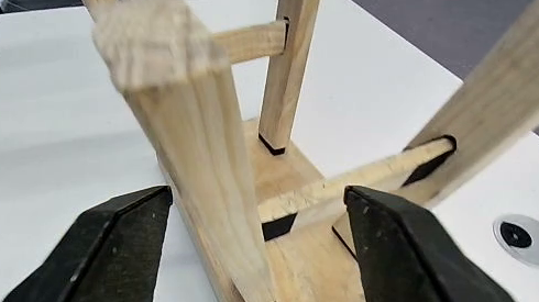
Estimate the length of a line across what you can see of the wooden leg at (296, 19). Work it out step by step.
Real size ≈ 2.8 cm
Opposite edges: (277, 16), (314, 23)
Apparent size = √((314 - 277)² + (23 - 16)²) = 38 px
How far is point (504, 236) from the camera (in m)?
0.309
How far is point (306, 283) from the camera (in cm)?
25.7
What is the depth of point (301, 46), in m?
0.255
